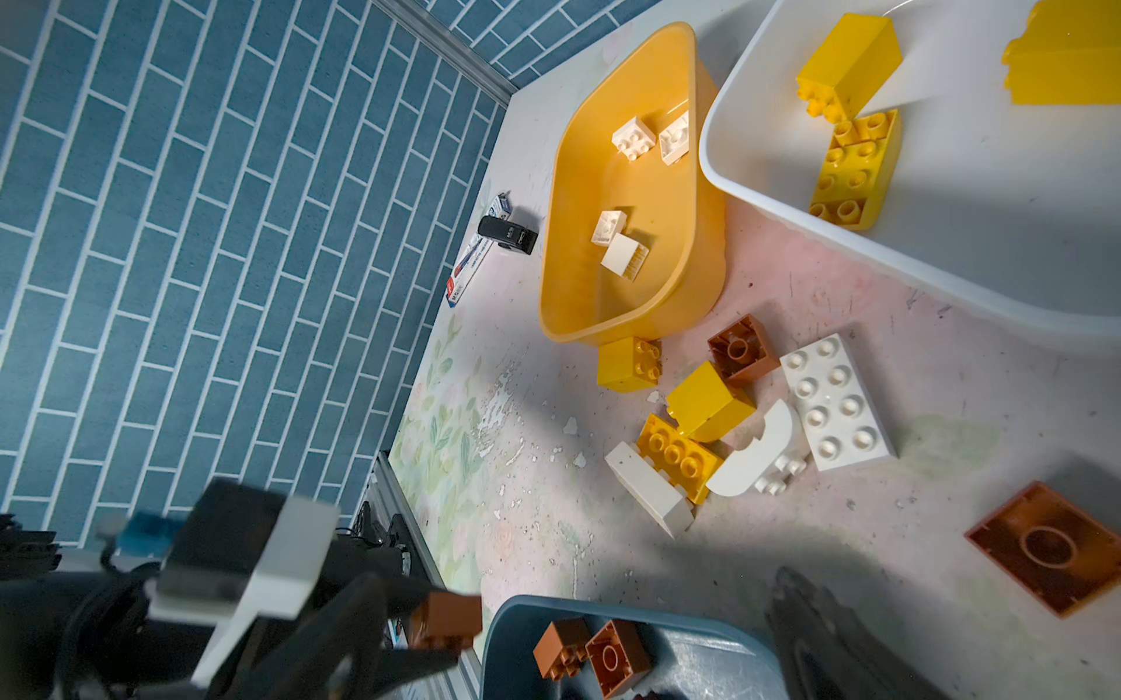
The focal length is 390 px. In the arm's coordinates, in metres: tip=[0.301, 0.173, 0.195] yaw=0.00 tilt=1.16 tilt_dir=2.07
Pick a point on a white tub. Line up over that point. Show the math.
White tub: pixel (998, 227)
Where the gripper would land: (826, 583)
Offset right in the picture ≈ 0.117 m
Offset up in the picture ≈ 0.142 m
Picture right, in the arm's axes = (cos(yaw), sin(yaw)) = (cos(0.00), sin(0.00)) = (1.000, 0.000)
Picture up, in the arm's axes = (-sin(yaw), cos(yaw)) = (0.000, 1.000)
Move = offset right × picture right + offset up × picture up = 0.117 × (1.000, 0.000) + 0.142 × (0.000, 1.000) = (0.117, 0.142) m
Target = tip + move = (0.301, 0.173) + (0.117, 0.142) = (0.418, 0.315) m
Length of the move = √(0.117² + 0.142²) = 0.184 m
Lined up before the move (within 0.02 m)? 0.184 ≥ 0.02, so no
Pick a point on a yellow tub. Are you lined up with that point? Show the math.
Yellow tub: pixel (597, 307)
Where the gripper would land: (826, 583)
Offset right in the picture ≈ -0.139 m
Offset up in the picture ≈ 0.229 m
Picture right, in the arm's axes = (cos(yaw), sin(yaw)) = (cos(0.00), sin(0.00)) = (1.000, 0.000)
Picture up, in the arm's axes = (-sin(yaw), cos(yaw)) = (0.000, 1.000)
Move = offset right × picture right + offset up × picture up = -0.139 × (1.000, 0.000) + 0.229 × (0.000, 1.000) = (-0.139, 0.229) m
Target = tip + move = (0.301, 0.173) + (-0.139, 0.229) = (0.162, 0.402) m
Length of the move = √((-0.139)² + 0.229²) = 0.268 m
Lined up (within 0.02 m)? 0.268 ≥ 0.02, so no
